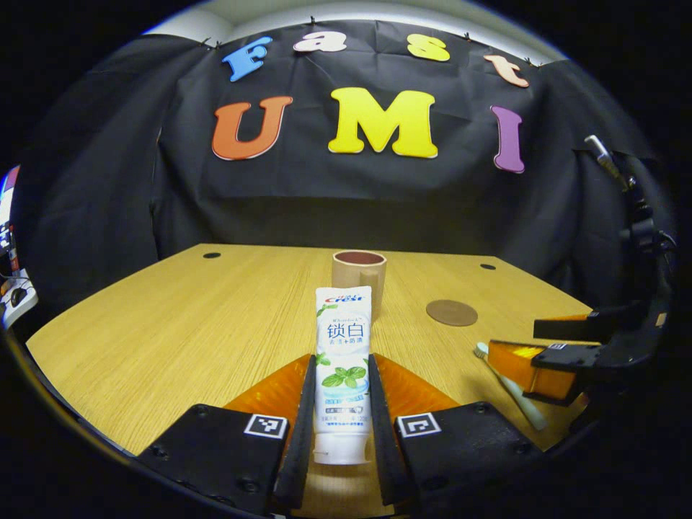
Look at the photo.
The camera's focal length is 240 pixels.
Which sits further from the lens, point (419, 123) or the toothpaste at (342, 360)? -> point (419, 123)
Which object lies further away from the lens, point (244, 158) or the cup at (358, 268)? -> point (244, 158)
How much farther than point (276, 365) is point (369, 124) from the camera, in cm? Leave out the unit. -> 38.0
